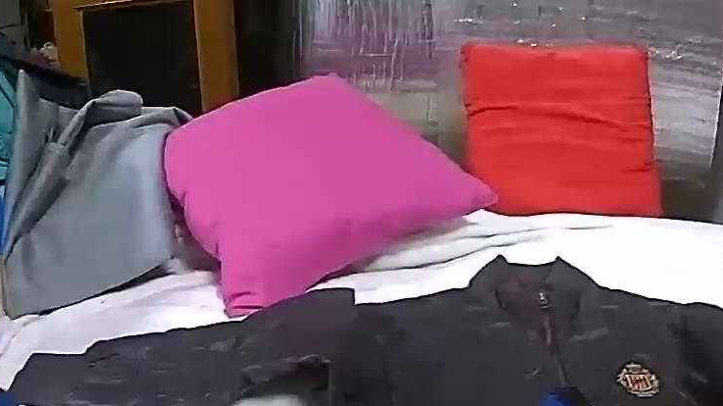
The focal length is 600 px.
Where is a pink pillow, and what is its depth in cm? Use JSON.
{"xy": [291, 184], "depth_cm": 76.8}
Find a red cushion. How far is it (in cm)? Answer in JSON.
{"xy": [558, 118], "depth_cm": 103.4}
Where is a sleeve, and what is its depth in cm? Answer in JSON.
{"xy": [182, 375], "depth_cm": 55.1}
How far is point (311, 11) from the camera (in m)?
1.232
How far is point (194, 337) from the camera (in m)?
0.611
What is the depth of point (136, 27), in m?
1.151
